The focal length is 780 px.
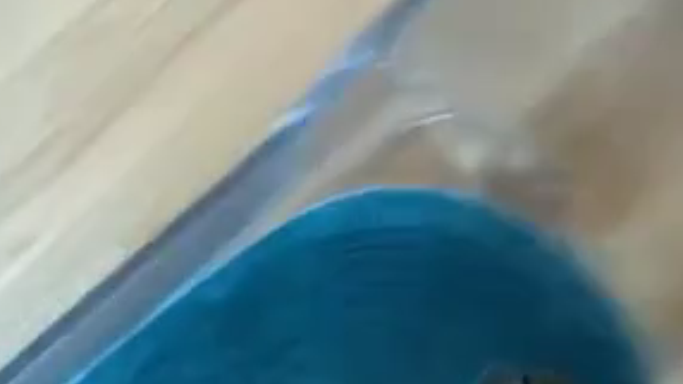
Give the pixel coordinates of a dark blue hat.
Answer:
(340, 318)

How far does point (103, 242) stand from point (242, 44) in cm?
6.3

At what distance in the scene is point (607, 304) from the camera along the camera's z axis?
21.1 cm

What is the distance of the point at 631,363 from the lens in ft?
0.69

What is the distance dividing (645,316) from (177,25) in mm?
150

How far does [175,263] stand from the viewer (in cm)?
21.2

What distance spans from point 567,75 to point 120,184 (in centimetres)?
12.2

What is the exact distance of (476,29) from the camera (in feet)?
0.69

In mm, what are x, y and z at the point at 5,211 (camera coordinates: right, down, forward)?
(-84, 6, 212)

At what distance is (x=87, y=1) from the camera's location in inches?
8.28

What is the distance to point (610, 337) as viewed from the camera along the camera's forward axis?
20.8 cm

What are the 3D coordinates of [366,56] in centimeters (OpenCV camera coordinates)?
(0.7, -3.5, 21.1)

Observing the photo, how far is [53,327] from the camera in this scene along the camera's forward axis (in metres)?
0.21

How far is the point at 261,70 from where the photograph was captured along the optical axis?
0.692 ft

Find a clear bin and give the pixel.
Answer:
(409, 34)

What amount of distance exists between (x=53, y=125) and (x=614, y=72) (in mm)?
148
